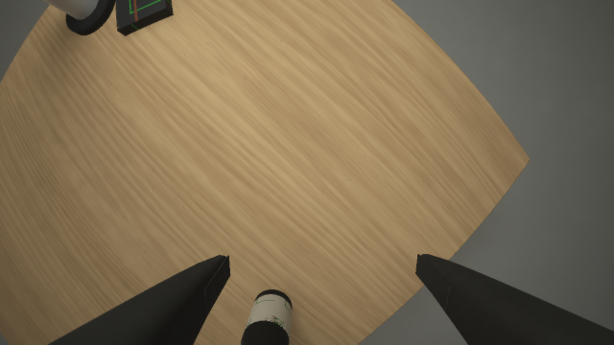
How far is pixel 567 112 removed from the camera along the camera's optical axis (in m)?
1.14

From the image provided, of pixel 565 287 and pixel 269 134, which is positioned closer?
pixel 269 134

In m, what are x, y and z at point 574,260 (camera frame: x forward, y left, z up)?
(1.177, -1.475, -0.484)

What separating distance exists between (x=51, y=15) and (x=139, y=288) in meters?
0.47

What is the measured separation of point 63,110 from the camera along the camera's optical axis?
348 millimetres

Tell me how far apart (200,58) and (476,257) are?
130.9 centimetres

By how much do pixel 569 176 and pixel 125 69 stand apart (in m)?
1.79

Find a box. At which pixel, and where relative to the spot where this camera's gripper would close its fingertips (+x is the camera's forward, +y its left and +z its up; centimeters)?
(140,13), offset (16.6, 22.6, 25.6)

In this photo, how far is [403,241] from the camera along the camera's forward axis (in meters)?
0.36

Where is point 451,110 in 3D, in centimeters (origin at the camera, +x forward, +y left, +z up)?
(35.2, -18.3, 7.8)

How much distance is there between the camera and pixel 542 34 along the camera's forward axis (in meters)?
1.11

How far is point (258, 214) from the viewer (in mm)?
357

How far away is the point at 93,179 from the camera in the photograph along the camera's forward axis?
0.35m

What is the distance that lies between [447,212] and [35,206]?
61.9 cm

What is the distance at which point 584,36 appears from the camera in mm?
1114

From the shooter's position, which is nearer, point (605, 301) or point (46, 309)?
point (46, 309)

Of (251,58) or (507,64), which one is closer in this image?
(251,58)

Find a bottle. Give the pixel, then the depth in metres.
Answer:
(269,320), 0.284 metres

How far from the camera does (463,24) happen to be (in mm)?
1115
